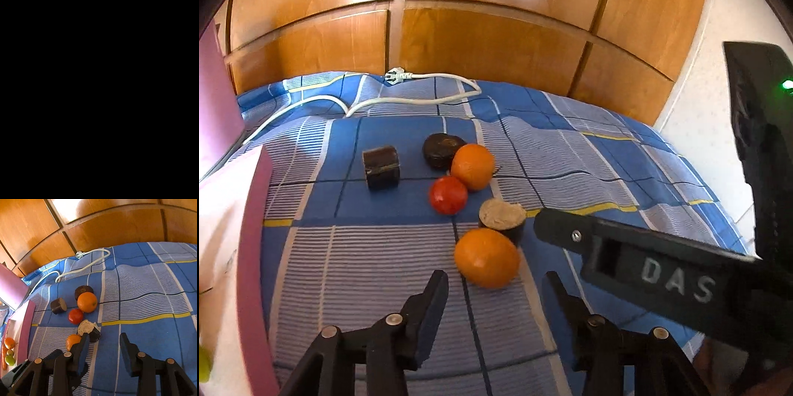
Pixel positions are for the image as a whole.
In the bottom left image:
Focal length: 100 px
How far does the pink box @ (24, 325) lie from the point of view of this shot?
roughly 207 mm

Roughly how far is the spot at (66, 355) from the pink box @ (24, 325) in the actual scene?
roughly 220 mm

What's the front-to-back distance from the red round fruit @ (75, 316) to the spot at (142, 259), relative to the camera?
roughly 68 mm

